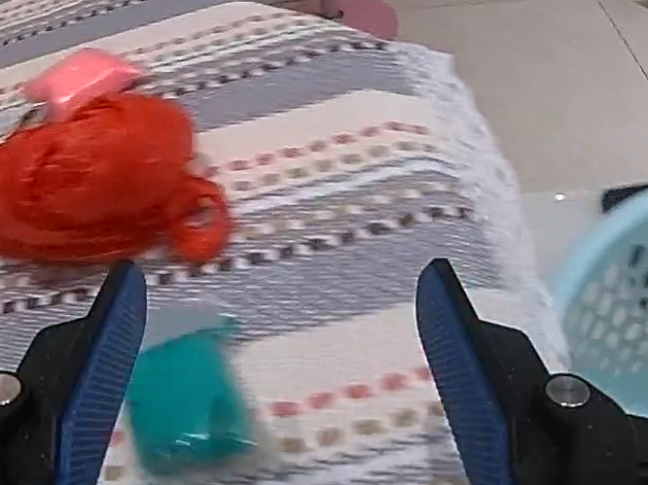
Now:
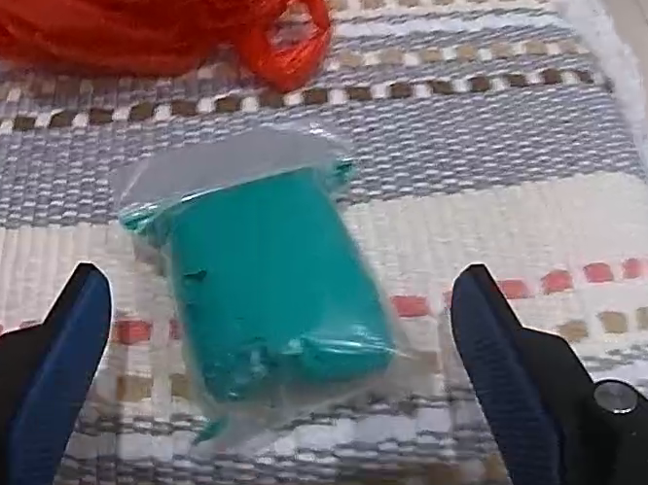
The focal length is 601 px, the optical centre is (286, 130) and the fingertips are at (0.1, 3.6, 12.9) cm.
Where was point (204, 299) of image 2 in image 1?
[139, 415]
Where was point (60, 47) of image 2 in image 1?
[45, 253]
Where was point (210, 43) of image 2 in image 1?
[150, 234]
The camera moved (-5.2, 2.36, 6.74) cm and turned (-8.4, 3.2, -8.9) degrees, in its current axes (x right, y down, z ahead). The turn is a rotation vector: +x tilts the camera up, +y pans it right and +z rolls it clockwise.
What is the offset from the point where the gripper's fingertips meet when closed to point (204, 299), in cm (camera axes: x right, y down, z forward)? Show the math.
Match in image 1: (139, 415)
Lens distortion: too large to triangulate
Depth by eye ≈ 11.3 cm
Right of the camera = (x − centre x) × depth / focal length = (204 − 286) × 11.3 / 601 = -1.5 cm
Down from the camera = (y − centre y) × depth / focal length = (299 − 130) × 11.3 / 601 = 3.2 cm
From the fingertips = (right, down, depth) − fingertips = (-1.5, 3.2, 11.3) − (0.1, 3.6, 12.9) = (-1.6, -0.4, -1.6) cm
If I closed now, would that point be between the fingertips? yes
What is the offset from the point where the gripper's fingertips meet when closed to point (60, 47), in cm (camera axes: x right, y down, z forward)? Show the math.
Match in image 1: (45, 253)
Lens distortion: too large to triangulate
Depth by eye ≈ 15.5 cm
Right of the camera ≈ -6.2 cm
Down from the camera ≈ -2.3 cm
From the fingertips = (right, down, depth) − fingertips = (-6.2, -2.3, 15.5) − (0.1, 3.6, 12.9) = (-6.3, -5.9, 2.6) cm
If I closed now, would that point be between the fingertips? no
